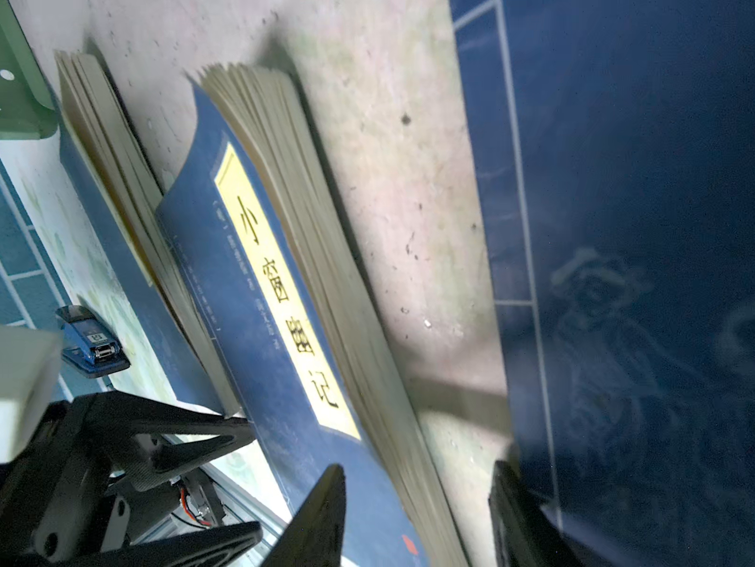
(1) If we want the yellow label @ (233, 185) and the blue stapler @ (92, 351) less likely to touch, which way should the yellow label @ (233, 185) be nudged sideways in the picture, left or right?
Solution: right
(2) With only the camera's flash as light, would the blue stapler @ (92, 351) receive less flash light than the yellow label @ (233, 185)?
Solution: yes
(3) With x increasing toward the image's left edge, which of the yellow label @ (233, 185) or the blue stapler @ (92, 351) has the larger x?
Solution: the blue stapler
